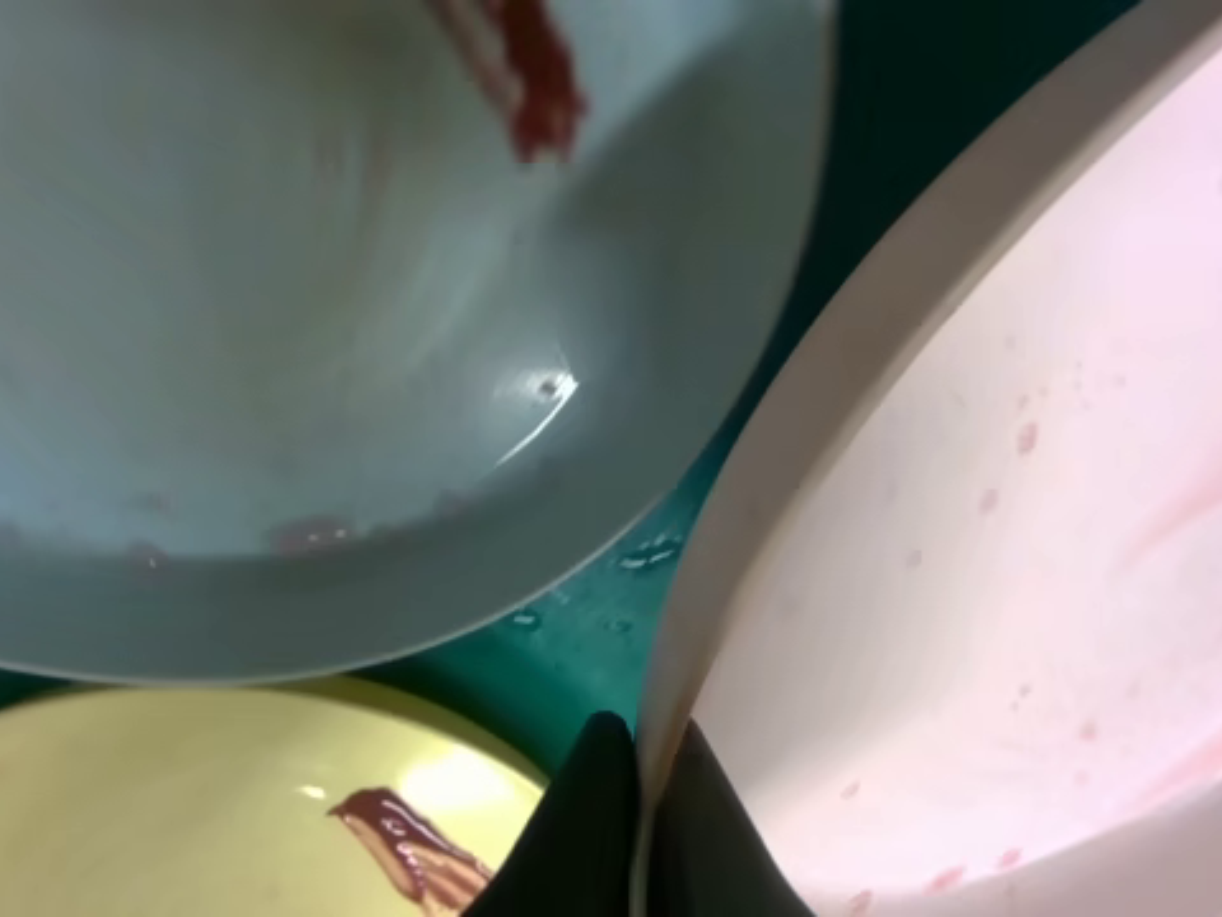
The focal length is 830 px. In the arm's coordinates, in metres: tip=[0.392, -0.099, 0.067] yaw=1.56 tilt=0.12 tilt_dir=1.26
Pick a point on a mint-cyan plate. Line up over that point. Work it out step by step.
Mint-cyan plate: pixel (204, 281)
Spot straight below the gripper: (599, 502)
Offset right in the image ≈ -0.062 m
Offset up in the image ≈ 0.037 m
Image right, in the arm's axes = (cos(yaw), sin(yaw)) = (cos(1.56), sin(1.56)) = (0.011, 1.000)
Image up, in the arm's axes = (-sin(yaw), cos(yaw)) = (-1.000, 0.011)
Move = offset right × image right + offset up × image up = -0.062 × (0.011, 1.000) + 0.037 × (-1.000, 0.011) = (-0.038, -0.062) m
New position = tip + move = (0.392, -0.099) + (-0.038, -0.062) = (0.354, -0.161) m
Distance to move = √((-0.038)² + (-0.062)²) = 0.073 m
Lined up to begin with (within 0.02 m)? 0.073 ≥ 0.02, so no
